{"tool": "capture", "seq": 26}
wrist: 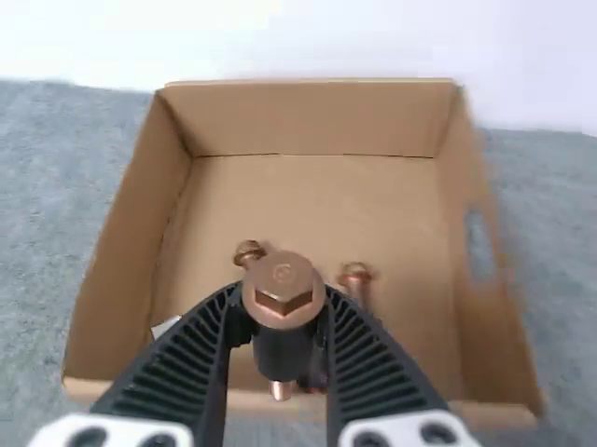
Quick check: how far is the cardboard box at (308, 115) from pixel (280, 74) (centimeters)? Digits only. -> 6.9
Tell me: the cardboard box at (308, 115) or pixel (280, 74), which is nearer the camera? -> cardboard box at (308, 115)
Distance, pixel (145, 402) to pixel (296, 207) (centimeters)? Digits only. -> 22.6
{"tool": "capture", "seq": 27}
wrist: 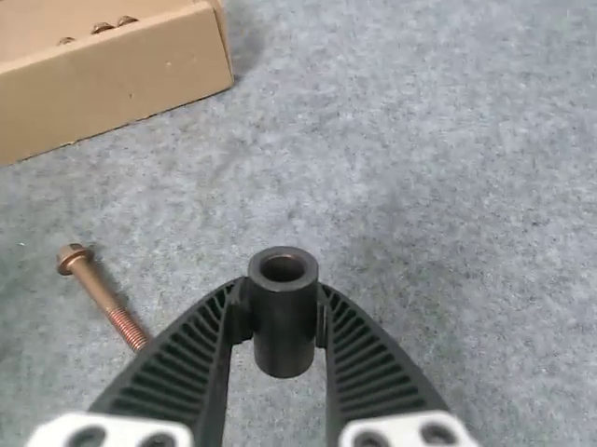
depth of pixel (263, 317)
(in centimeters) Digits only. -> 11.6
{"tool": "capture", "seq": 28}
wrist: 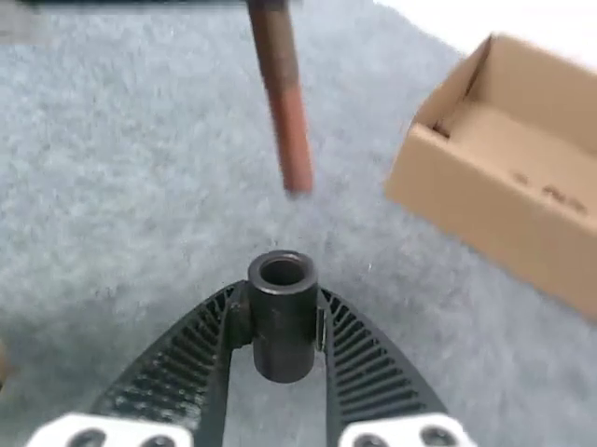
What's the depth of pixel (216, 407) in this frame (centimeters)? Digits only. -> 9.0
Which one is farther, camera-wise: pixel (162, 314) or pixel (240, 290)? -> pixel (162, 314)
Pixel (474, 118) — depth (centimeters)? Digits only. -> 40.3
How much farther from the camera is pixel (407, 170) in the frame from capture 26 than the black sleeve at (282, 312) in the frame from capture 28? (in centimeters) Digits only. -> 20.1
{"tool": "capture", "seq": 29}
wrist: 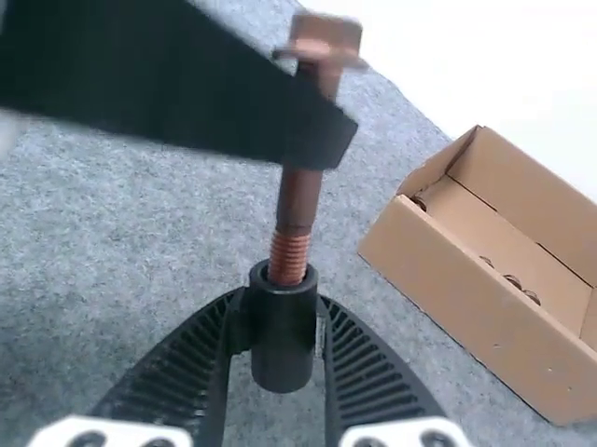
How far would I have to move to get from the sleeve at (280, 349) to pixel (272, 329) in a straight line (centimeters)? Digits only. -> 0.8
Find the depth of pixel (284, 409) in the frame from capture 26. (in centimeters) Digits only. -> 16.4
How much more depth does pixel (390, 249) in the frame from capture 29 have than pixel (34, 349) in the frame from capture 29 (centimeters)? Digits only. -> 10.6
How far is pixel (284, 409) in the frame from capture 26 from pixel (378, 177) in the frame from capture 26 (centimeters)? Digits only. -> 19.3
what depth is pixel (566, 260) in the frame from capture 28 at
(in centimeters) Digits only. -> 27.4
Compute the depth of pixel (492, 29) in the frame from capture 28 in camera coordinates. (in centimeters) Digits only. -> 46.2
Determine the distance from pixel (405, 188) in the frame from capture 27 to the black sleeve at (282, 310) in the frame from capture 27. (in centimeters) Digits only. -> 17.6
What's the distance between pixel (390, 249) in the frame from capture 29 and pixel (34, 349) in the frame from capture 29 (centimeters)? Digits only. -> 22.9
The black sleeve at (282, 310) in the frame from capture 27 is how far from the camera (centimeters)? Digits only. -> 11.3
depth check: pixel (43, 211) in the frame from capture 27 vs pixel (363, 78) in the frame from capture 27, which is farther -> pixel (363, 78) in the frame from capture 27
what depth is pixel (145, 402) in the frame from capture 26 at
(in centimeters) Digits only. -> 8.0
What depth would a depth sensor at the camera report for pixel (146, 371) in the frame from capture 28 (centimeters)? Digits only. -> 8.8
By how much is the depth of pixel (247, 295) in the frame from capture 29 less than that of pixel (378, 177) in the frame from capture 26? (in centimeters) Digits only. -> 19.3
